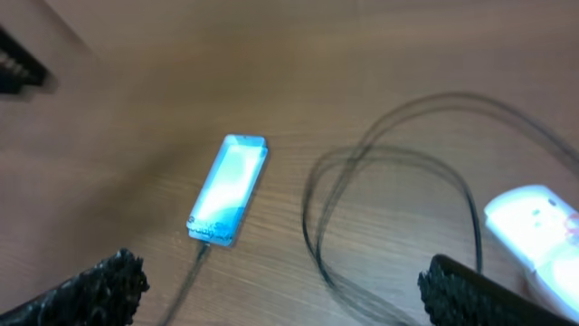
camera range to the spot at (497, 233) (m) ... 0.275
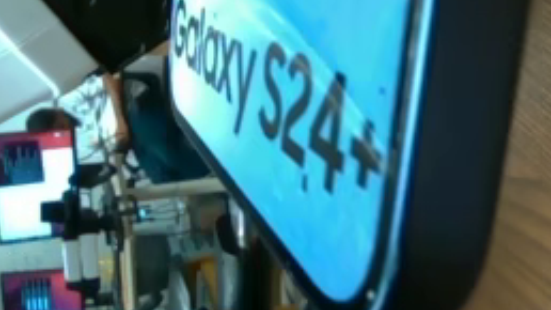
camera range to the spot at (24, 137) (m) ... 3.057
